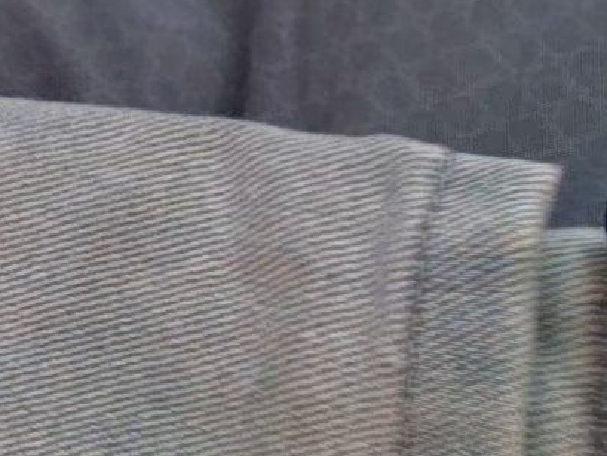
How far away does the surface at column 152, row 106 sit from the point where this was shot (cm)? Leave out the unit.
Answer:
17.7
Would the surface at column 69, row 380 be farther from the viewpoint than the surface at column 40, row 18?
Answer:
no
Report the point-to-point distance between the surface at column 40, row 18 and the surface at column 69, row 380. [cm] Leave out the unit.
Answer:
7.2
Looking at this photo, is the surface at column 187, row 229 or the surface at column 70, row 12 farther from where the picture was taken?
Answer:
surface at column 70, row 12
